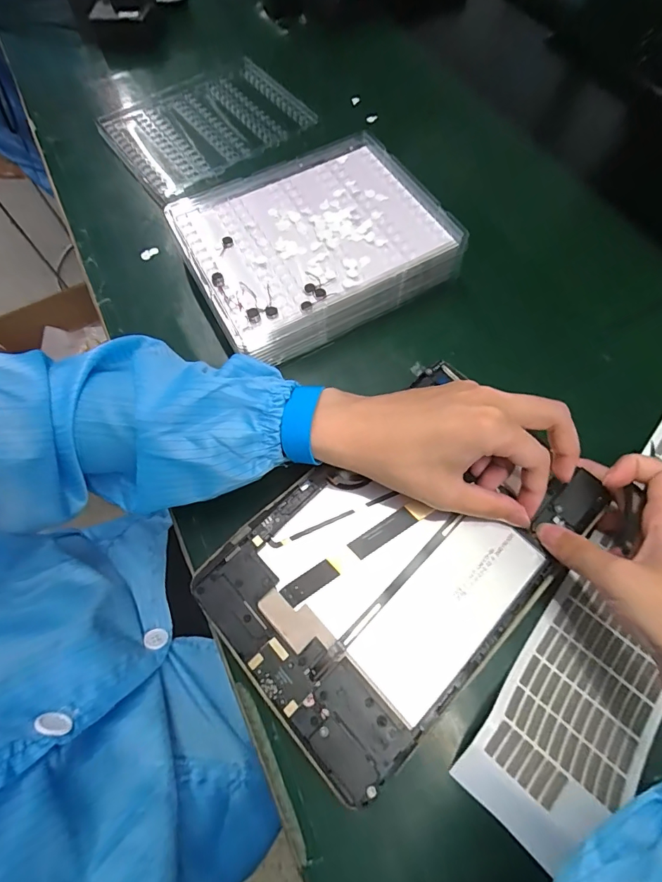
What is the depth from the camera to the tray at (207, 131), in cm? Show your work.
Edges: (125, 166), (289, 93)
Real size parallel to the image plane ≈ 21.9 cm
Apparent size = √((289 - 125)² + (166 - 93)²) = 180 px
Focal length ≈ 430 px
Distance = focal length × real size / apparent size = 430 × 21.9 / 180 = 52.3 cm
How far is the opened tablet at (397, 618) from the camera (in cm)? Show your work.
Edges: (532, 536), (327, 784)
Real size parallel to the image plane ≈ 21.0 cm
Apparent size = √((532 - 327)² + (784 - 536)²) = 322 px
Distance = focal length × real size / apparent size = 430 × 21.0 / 322 = 28.0 cm
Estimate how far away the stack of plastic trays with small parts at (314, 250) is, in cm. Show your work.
Edges: (207, 304), (429, 193)
Real size parallel to the image plane ≈ 23.0 cm
Apparent size = √((429 - 207)² + (304 - 193)²) = 248 px
Distance = focal length × real size / apparent size = 430 × 23.0 / 248 = 39.9 cm
